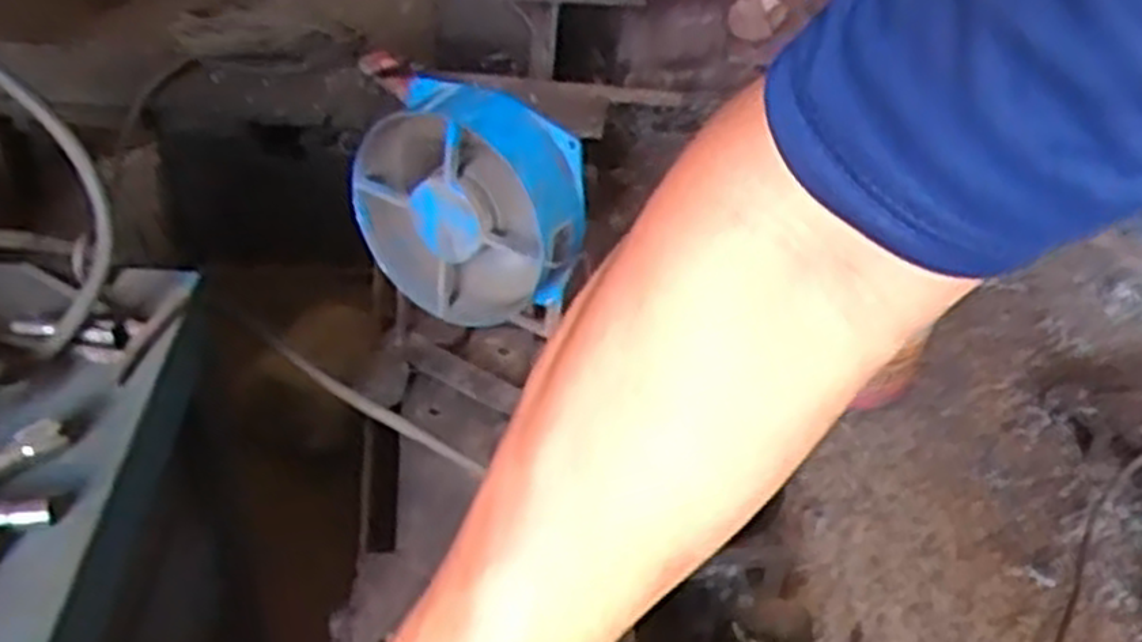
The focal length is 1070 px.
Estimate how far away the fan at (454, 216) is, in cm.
98.0
